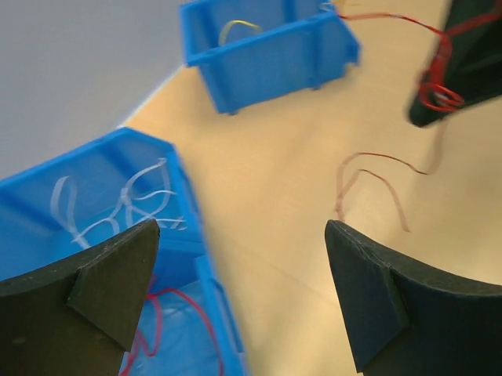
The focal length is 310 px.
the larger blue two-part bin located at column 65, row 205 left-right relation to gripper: left
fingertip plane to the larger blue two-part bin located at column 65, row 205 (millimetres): 156
